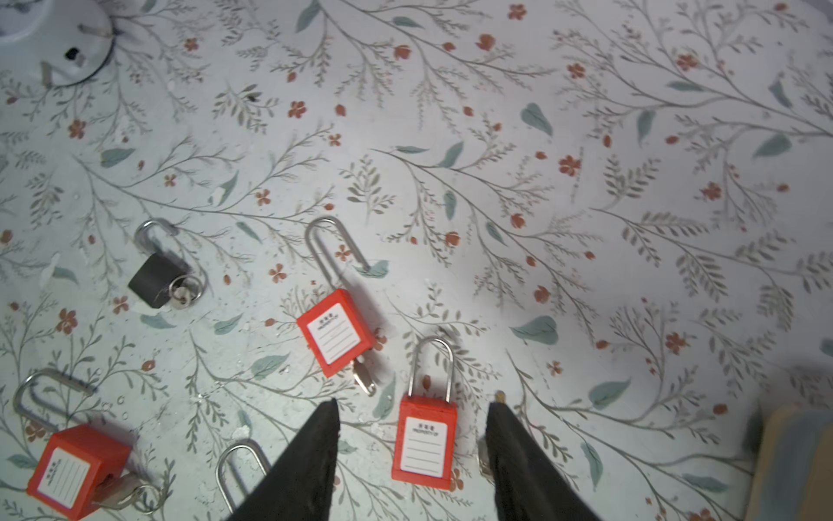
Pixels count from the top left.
### Which is it in the photo: is the steel shackle at pixel (429,339) up or down from the red padlock at pixel (426,429)?
(A) up
(B) down
(A)

### In terms of width, is the red padlock at pixel (426,429) larger than 53 millimetres?
(A) No
(B) Yes
(A)

### In the wrist camera's frame, what's the left/right, up/down and forward/back translation from the steel shackle at pixel (429,339) to the open-shackle padlock at pixel (163,281)?
(A) left: 206 millimetres, down: 38 millimetres, forward: 15 millimetres
(B) right: 206 millimetres, down: 38 millimetres, forward: 15 millimetres
(C) right: 206 millimetres, up: 38 millimetres, forward: 15 millimetres
(D) left: 206 millimetres, up: 38 millimetres, forward: 15 millimetres
(D)

### In image coordinates, is the red padlock at pixel (426,429) located right or left of the open-shackle padlock at pixel (163,281)?
(A) left
(B) right
(B)

